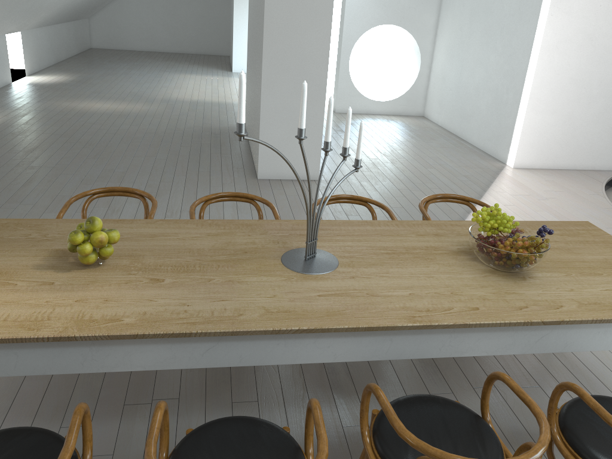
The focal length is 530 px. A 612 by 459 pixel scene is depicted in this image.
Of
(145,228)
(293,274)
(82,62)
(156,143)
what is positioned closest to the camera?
(293,274)

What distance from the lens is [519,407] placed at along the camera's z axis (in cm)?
278

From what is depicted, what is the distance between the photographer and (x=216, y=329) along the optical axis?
1873 mm

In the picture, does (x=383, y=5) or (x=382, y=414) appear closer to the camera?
(x=382, y=414)

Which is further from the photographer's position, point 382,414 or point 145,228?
point 145,228

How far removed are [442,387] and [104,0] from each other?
15685mm

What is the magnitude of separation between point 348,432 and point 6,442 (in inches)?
57.5

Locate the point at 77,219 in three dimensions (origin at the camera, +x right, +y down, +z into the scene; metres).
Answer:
(-1.15, 0.03, 2.66)

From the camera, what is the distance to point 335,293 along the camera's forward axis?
2.17m

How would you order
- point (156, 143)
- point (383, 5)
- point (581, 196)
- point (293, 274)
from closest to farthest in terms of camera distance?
point (293, 274) → point (581, 196) → point (156, 143) → point (383, 5)

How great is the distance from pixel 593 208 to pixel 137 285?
540 centimetres

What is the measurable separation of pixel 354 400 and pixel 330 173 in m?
3.90

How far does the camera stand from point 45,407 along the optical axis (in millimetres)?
2541

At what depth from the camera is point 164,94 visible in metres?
10.4

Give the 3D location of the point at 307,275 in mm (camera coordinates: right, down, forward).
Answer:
(6, 269, 2289)

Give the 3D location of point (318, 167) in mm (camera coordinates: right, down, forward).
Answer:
(147, -524, 6042)

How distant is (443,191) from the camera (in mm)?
6036

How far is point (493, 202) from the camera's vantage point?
580cm

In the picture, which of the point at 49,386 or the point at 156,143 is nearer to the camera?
the point at 49,386

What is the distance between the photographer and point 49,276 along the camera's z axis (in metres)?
2.13

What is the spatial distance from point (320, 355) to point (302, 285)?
31 centimetres

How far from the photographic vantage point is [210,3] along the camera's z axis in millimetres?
17157

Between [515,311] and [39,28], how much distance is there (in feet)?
42.2
